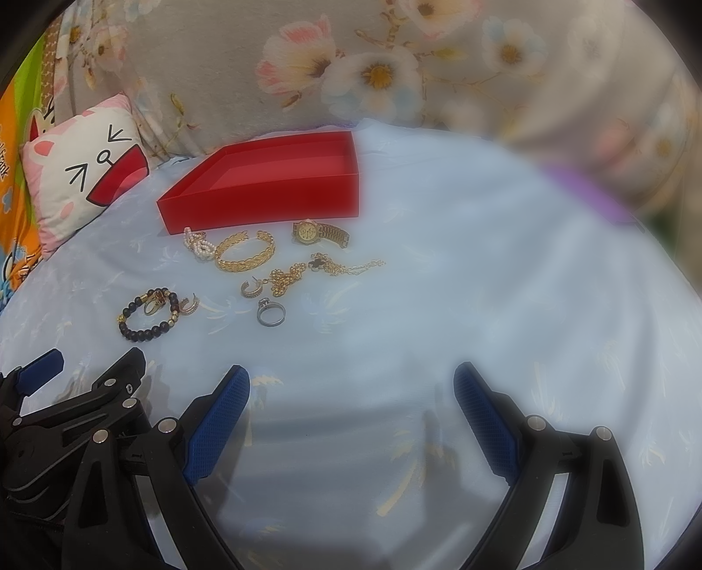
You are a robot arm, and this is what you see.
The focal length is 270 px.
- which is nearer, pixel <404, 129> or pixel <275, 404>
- Pixel <275, 404>.
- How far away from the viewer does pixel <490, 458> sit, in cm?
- Approximately 7 cm.
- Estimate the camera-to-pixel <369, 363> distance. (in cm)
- Approximately 15 cm.
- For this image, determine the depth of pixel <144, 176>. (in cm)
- Approximately 46 cm.
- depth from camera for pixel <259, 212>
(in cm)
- Approximately 27 cm.
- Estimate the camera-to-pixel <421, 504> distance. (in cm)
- Approximately 10 cm.
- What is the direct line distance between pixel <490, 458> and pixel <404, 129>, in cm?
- Approximately 61 cm.
